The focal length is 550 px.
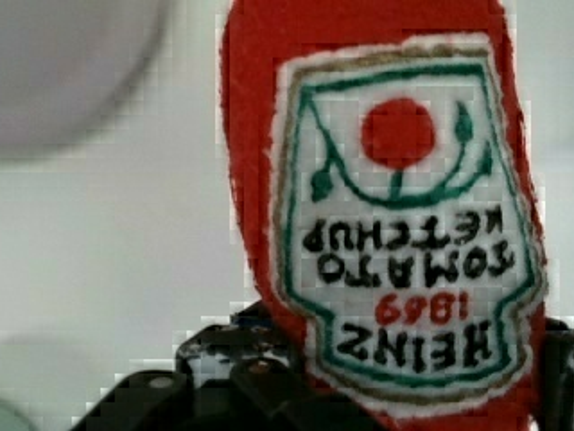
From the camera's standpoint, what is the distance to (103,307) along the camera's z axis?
362 mm

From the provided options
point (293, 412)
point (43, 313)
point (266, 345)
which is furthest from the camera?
point (43, 313)

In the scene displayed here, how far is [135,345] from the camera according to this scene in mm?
359

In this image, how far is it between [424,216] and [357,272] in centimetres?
2.1

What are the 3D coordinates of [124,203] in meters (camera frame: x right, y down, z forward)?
(-0.108, -0.008, 0.366)

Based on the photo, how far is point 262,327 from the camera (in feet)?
0.44

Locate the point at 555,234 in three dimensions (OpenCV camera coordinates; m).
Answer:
(0.173, 0.012, 0.363)

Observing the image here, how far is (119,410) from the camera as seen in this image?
0.300ft

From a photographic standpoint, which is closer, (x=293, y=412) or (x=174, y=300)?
(x=293, y=412)

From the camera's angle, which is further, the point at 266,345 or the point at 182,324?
the point at 182,324

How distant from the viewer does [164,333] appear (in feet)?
1.18

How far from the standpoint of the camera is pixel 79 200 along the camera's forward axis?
365 millimetres

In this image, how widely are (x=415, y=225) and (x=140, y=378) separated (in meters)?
0.07

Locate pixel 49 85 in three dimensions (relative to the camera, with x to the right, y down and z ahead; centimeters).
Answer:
(-15.6, -8.5, 35.9)

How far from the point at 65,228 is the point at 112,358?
9.0 cm

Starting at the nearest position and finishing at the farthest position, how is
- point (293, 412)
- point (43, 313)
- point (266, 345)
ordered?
1. point (293, 412)
2. point (266, 345)
3. point (43, 313)

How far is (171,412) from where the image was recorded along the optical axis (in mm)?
93

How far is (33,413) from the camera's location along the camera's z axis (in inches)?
13.83

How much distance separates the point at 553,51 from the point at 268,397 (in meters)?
0.36

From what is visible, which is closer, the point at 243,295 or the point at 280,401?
the point at 280,401

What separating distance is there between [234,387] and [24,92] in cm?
32.1

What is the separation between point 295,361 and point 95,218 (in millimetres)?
281

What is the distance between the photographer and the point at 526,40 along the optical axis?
372mm
